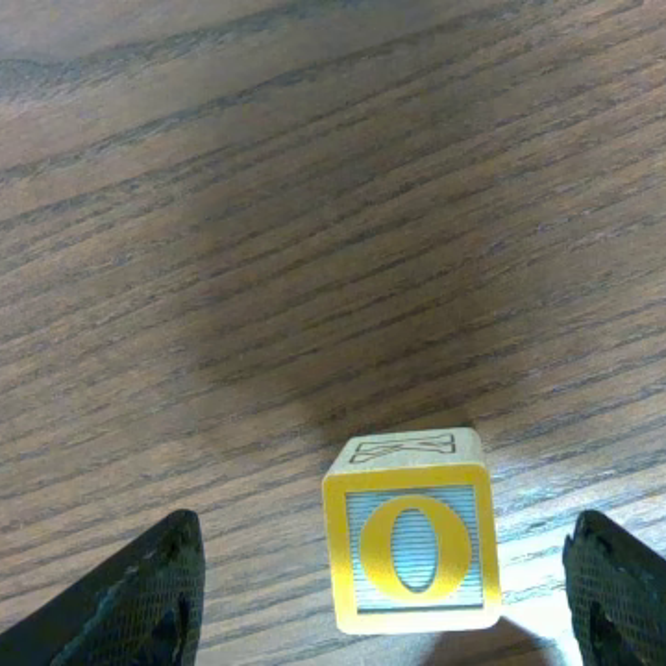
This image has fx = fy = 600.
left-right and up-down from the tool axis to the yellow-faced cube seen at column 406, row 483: right 0.5 cm, up 0.4 cm
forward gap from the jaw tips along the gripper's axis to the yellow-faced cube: 1.1 cm
